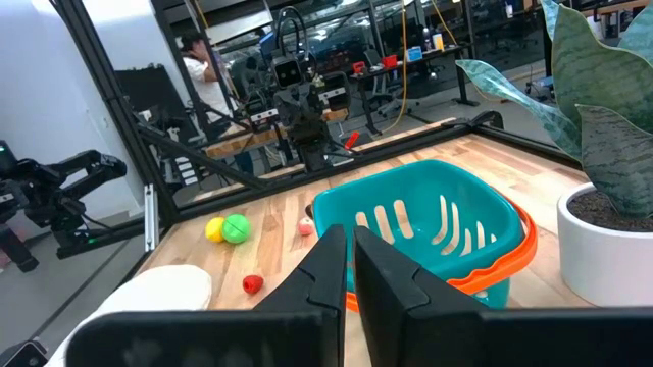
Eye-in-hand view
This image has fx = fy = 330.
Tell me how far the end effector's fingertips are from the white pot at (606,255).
It's 0.249 metres.
